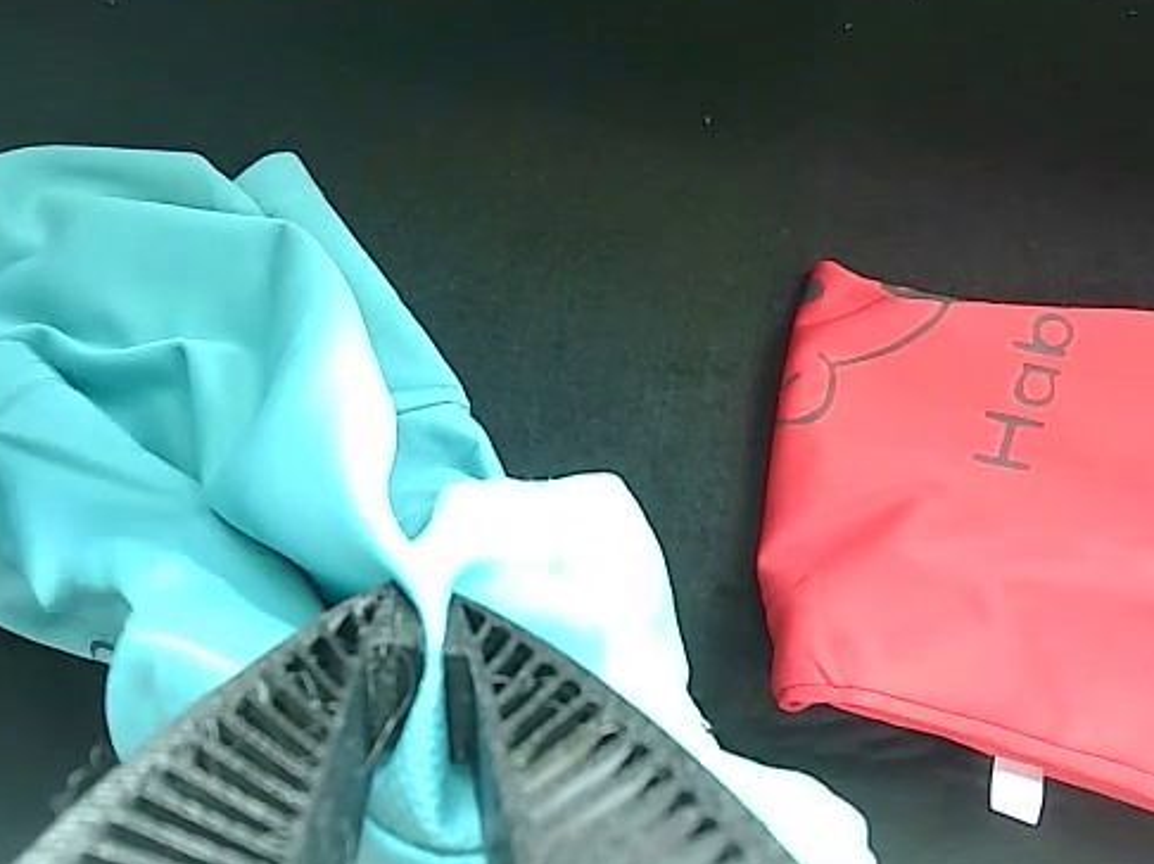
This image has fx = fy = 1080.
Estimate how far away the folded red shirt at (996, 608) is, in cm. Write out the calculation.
Real span ~ 14.2 cm
Endpoints: (990, 790), (1007, 306)
Apparent span = sqrt((1007 - 990)**2 + (790 - 306)**2) = 484 px
Depth = focal length * real span / apparent span = 1080 * 14.2 / 484 = 31.7 cm
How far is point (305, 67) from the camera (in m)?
0.363
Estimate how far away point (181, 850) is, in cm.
9.0
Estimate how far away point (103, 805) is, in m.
0.094
